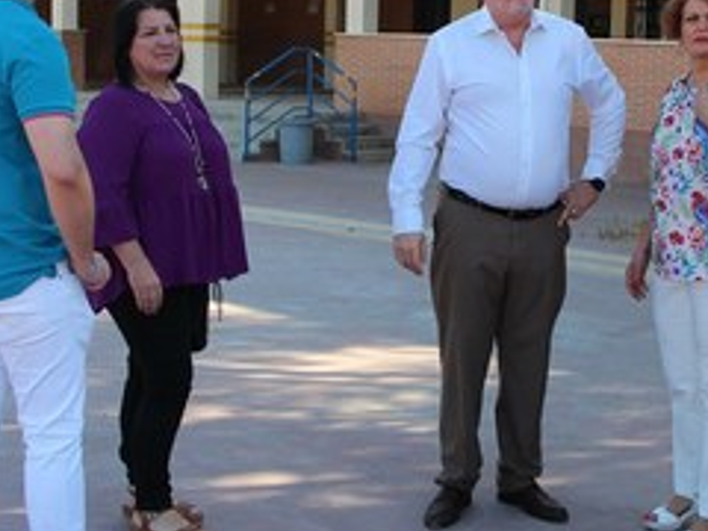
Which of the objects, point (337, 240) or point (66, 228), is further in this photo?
point (337, 240)

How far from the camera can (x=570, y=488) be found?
5448 mm

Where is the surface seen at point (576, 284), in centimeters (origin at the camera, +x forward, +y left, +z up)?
(1008, -148, -13)

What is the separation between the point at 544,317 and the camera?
5017 millimetres

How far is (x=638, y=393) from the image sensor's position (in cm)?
686

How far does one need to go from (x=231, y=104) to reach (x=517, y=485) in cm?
1925

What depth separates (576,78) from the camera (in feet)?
16.4

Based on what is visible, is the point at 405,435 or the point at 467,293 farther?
the point at 405,435

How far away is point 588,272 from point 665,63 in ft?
24.0

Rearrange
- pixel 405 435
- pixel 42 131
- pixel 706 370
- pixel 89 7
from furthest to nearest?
pixel 89 7, pixel 405 435, pixel 706 370, pixel 42 131

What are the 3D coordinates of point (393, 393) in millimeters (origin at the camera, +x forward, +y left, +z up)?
(6844, -180, -572)

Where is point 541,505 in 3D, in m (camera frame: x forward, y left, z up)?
(5.07, -0.62, -0.80)

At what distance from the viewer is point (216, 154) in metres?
4.92

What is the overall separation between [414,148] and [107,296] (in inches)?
44.4

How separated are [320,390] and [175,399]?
2110 mm

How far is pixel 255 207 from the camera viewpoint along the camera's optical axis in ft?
47.2

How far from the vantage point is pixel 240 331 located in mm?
8290

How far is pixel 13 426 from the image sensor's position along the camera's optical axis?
6.25 metres

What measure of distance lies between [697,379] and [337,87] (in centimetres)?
1752

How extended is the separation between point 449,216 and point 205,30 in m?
18.8

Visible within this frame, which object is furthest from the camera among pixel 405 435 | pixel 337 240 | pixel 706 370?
pixel 337 240

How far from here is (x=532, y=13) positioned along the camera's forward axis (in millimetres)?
4951

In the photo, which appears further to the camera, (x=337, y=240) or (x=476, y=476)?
(x=337, y=240)
